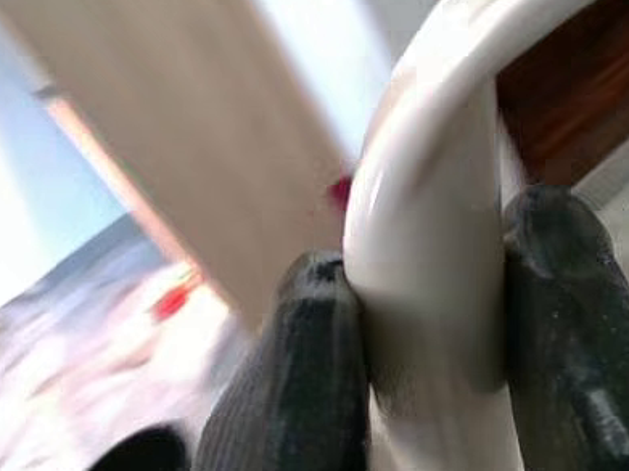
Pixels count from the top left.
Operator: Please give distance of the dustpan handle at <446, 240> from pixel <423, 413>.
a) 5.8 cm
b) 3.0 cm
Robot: b
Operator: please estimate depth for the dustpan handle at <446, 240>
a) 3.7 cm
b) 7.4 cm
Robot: b
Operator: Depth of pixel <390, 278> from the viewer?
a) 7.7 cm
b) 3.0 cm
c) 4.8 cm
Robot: a
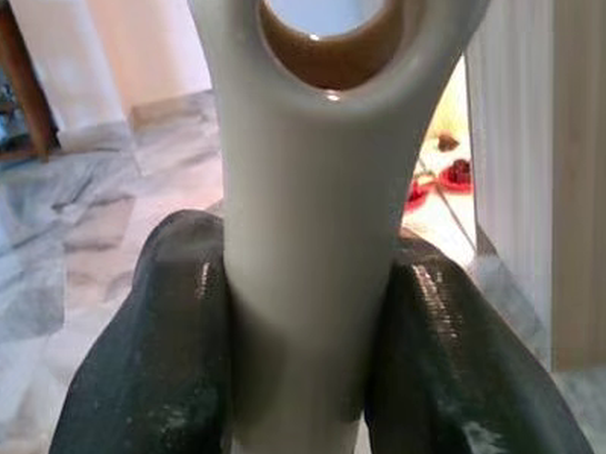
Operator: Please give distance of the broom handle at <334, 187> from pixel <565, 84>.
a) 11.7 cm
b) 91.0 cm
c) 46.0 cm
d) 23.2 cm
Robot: b
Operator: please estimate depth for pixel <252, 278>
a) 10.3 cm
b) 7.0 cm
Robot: b
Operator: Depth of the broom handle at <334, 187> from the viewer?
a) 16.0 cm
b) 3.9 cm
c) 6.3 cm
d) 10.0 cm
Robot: c
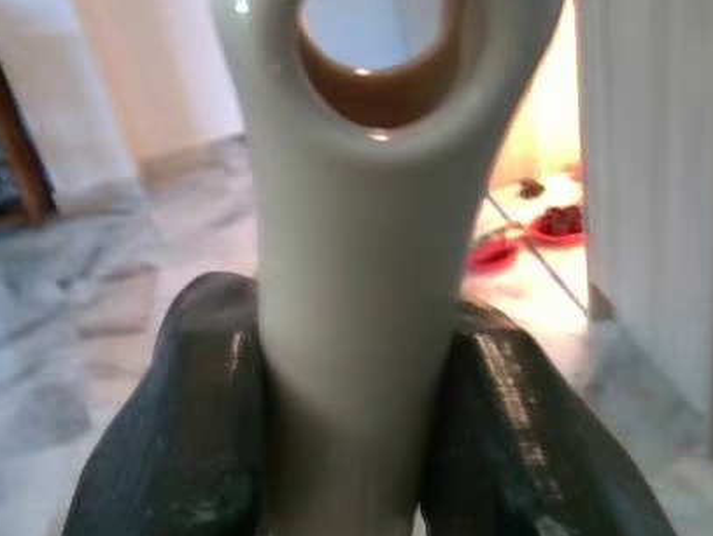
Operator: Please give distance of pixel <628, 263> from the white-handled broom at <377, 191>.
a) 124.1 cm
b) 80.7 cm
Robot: a
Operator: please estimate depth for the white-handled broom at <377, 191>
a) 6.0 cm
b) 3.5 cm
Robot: a
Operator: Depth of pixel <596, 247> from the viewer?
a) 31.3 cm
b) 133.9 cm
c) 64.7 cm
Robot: b
